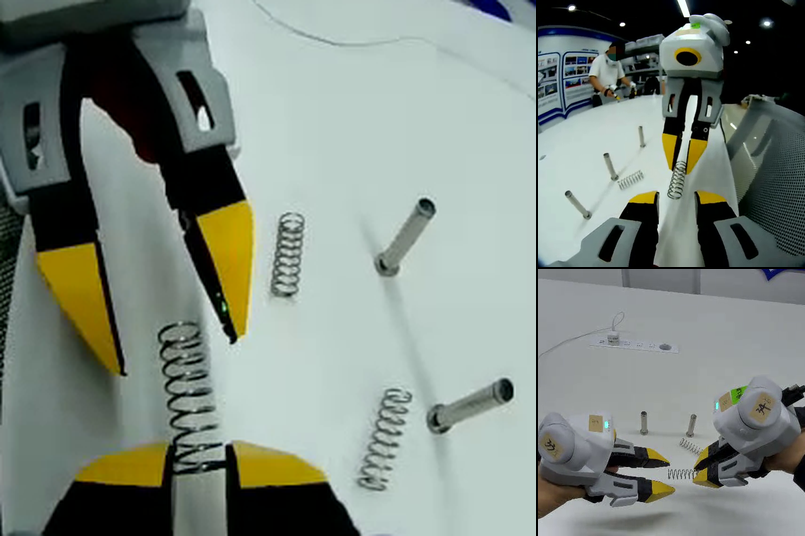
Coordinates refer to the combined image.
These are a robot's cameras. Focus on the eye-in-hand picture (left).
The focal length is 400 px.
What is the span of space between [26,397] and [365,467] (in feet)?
0.56

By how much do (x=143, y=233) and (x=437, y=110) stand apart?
1.058 ft

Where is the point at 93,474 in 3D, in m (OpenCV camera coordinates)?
(-0.038, 0.047, 0.075)

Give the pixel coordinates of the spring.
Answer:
[187, 395]

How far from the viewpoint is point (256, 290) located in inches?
8.63

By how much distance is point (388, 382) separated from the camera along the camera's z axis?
20.2 centimetres

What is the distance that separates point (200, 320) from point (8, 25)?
0.16m

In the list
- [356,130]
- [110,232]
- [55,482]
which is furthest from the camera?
[356,130]

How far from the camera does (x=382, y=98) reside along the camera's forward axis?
13.96 inches

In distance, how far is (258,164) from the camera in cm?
27.3

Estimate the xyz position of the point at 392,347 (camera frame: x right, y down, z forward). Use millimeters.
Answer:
(71, 44, 214)

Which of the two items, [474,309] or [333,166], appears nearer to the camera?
[474,309]

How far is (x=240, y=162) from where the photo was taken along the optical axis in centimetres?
27.1

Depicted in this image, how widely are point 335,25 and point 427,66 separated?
0.427 ft

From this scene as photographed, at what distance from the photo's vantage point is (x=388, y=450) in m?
0.18

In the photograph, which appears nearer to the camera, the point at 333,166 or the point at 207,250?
the point at 207,250

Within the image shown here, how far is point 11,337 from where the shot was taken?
0.18 metres

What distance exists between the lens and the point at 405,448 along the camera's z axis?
7.25 inches
